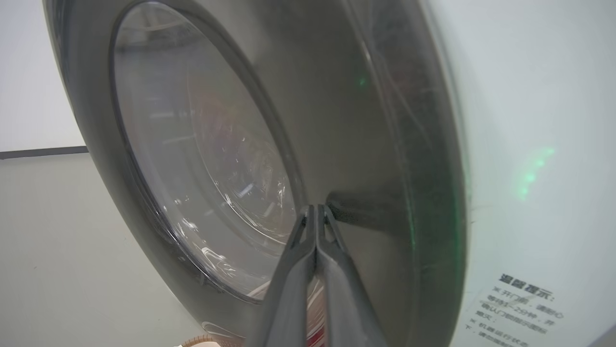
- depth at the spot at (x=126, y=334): 21.0 inches.
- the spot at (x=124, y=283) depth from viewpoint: 25.6 inches.
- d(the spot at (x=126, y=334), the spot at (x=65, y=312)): 7.7 inches.
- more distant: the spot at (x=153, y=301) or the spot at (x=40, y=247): The spot at (x=40, y=247).
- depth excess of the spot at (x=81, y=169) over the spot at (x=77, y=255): 17.1 inches.
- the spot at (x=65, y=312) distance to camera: 22.3 inches.
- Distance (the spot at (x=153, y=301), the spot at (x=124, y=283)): 4.7 inches.
